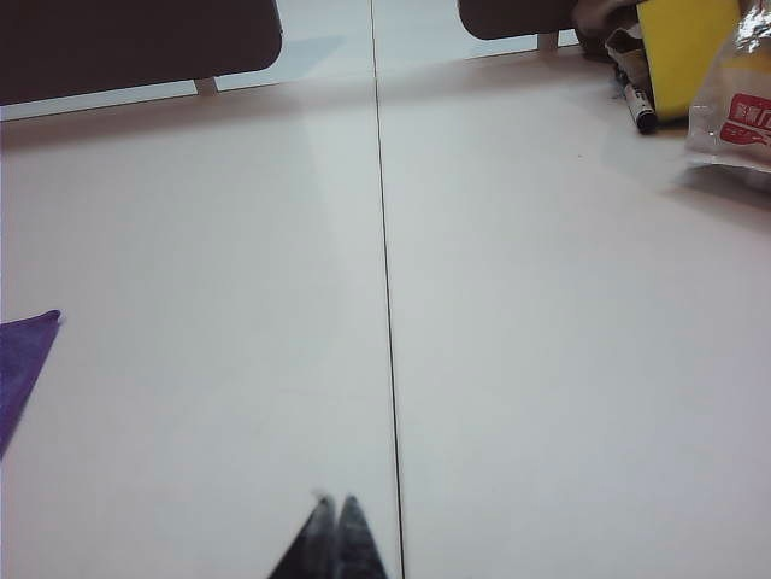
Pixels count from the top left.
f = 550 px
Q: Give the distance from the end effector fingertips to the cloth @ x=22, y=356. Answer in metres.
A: 0.292 m.
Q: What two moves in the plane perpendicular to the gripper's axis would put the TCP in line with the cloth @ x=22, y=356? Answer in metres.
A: 0.203 m left / 0.113 m down.
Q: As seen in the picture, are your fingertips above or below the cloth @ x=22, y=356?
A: Below.
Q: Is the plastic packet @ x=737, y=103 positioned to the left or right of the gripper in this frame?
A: Right.
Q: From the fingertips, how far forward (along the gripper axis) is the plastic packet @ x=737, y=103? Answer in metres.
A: 0.286 m.
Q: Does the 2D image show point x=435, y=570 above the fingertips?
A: No.
